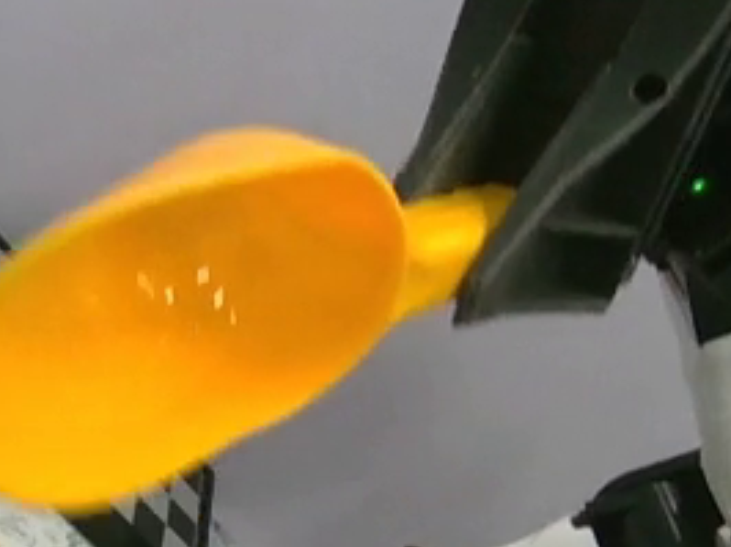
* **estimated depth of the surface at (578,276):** 32.0 cm.
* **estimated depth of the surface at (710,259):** 43.4 cm.
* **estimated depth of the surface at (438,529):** 95.9 cm.
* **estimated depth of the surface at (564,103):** 33.6 cm.
